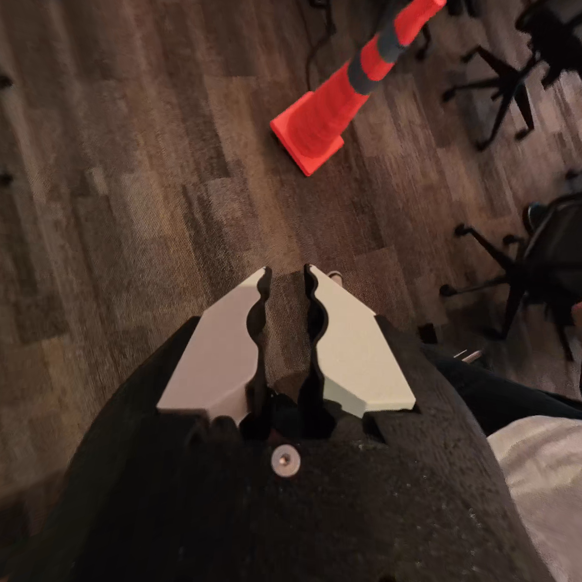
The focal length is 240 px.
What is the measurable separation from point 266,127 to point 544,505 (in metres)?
1.458

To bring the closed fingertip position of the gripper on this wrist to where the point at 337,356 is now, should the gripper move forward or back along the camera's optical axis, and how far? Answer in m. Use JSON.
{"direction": "back", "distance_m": 0.075}

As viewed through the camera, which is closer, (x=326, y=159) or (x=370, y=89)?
(x=370, y=89)

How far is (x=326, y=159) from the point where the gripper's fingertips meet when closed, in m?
1.274

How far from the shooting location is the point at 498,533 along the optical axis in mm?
43

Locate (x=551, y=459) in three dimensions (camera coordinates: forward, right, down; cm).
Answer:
(27.8, 29.6, 19.1)

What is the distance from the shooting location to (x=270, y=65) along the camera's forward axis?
1251 mm

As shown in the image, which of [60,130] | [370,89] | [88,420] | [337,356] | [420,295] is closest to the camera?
[337,356]

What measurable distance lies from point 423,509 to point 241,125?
4.709ft

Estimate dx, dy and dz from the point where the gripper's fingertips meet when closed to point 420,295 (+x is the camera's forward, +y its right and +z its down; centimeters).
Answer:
(118.7, 71.1, 3.9)

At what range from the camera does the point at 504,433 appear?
32.9 centimetres

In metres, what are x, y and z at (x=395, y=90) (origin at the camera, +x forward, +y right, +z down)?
(1.446, 0.620, -1.188)

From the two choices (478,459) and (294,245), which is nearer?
(478,459)

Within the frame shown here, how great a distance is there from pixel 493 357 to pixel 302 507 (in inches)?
72.44

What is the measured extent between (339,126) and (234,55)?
71.0cm

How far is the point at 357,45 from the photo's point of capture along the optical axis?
1.410 m

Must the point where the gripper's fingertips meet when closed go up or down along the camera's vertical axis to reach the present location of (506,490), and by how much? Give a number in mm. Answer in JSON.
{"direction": "down", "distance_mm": 56}

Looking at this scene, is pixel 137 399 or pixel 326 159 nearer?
pixel 137 399

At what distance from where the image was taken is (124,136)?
103.6 centimetres

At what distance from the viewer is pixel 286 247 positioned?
46.17 inches

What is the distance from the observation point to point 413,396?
0.218 ft

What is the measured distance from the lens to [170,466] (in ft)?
0.160

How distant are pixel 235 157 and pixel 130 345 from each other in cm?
94.1

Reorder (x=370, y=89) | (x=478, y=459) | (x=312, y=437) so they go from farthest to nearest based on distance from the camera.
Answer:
(x=370, y=89), (x=312, y=437), (x=478, y=459)

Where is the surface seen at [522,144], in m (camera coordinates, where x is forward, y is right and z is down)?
(1.686, 1.598, -1.012)

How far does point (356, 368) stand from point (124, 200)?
4.074 ft

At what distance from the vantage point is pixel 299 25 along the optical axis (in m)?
1.319
